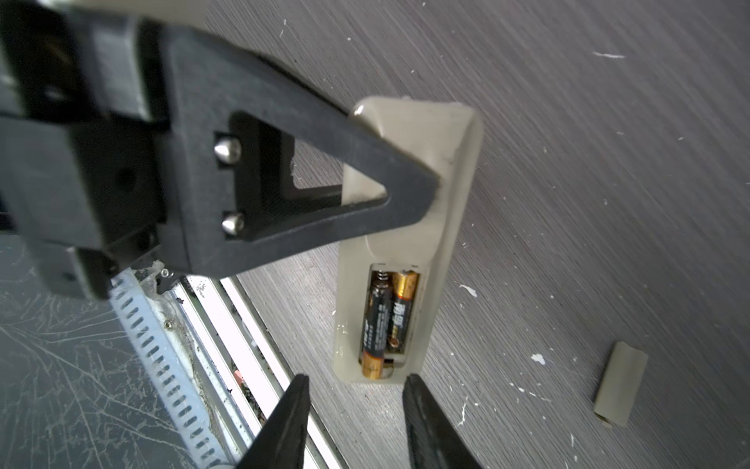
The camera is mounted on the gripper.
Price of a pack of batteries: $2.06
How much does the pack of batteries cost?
$2.06
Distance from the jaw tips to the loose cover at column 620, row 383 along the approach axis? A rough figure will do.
7 cm.
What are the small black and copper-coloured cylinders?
They are small batteries.
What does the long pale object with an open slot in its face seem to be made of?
Plastic
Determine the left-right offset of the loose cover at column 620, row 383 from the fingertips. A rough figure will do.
Right: 21 cm.
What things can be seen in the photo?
Black gripper, remote control, batteries, battery cover, dark worn tabletop, metal rail
